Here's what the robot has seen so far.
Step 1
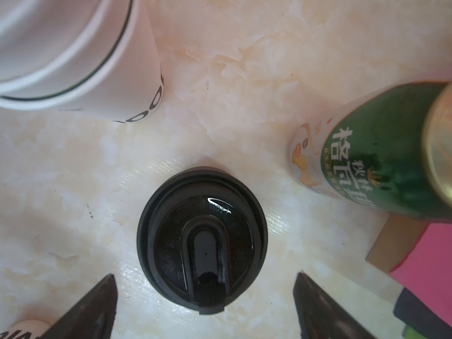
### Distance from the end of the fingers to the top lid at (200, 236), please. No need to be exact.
0.03 m

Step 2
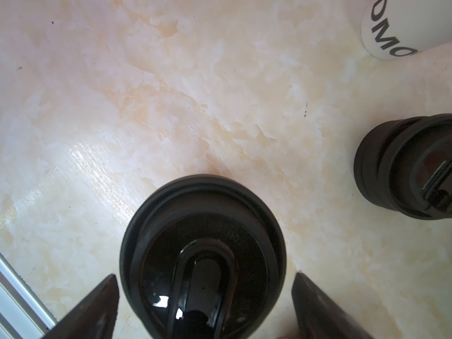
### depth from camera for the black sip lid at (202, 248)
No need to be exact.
0.09 m

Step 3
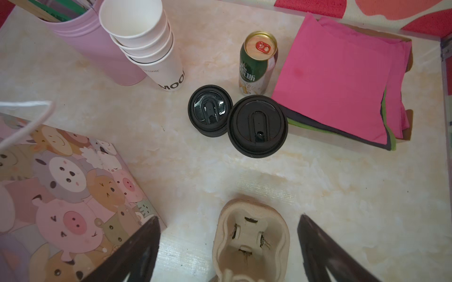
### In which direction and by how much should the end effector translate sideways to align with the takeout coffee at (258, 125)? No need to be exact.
0.04 m to the right

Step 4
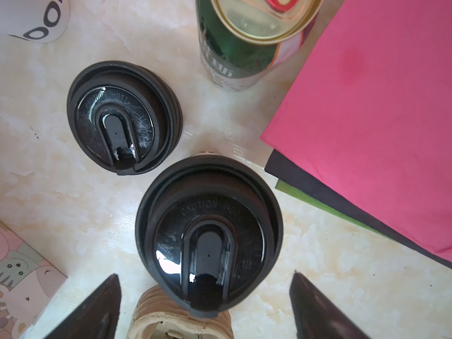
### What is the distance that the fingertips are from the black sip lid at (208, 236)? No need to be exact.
0.02 m

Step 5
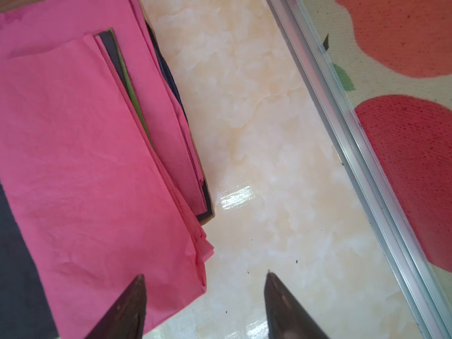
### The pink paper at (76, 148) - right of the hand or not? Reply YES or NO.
NO

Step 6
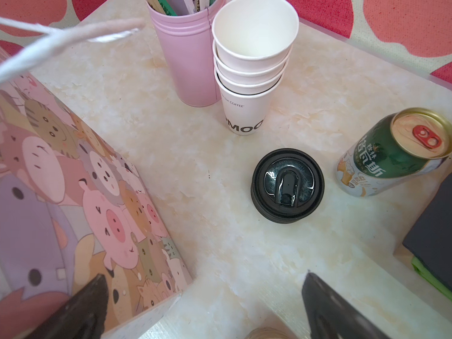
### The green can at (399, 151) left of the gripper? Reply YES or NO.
NO

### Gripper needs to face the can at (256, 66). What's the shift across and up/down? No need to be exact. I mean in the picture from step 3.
0.05 m to the right, 0.06 m up

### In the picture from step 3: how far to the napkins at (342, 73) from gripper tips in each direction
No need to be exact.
0.23 m to the right, 0.05 m up, 0.26 m forward

